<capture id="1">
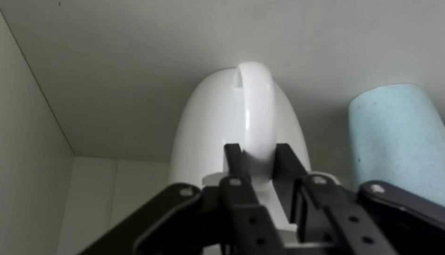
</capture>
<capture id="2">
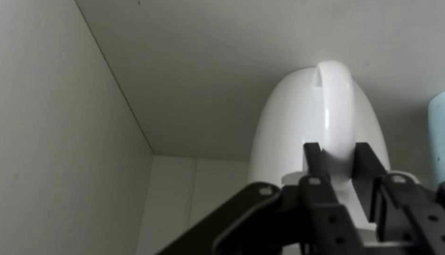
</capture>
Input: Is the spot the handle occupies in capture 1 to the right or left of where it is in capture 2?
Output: left
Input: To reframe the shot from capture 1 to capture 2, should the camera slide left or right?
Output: left
